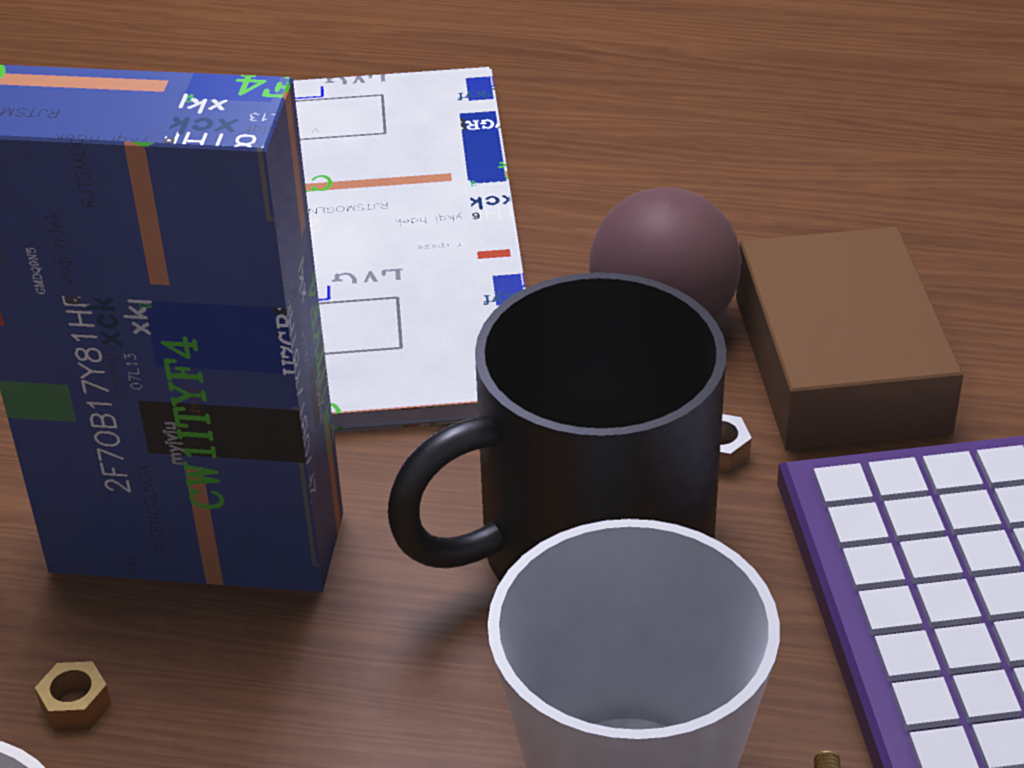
Can you tell how far the surface at (402, 722) is from the camera?
(A) 34.2 cm (B) 60.4 cm
B
Which is the closer of the two, the mug at (583, 380) or the box at (165, 327)?
(A) the mug (B) the box
B
How far is the box at (165, 327) located from the mug at (583, 380)?
(A) 28.0 cm (B) 15.5 cm (C) 8.6 cm (D) 4.7 cm
B
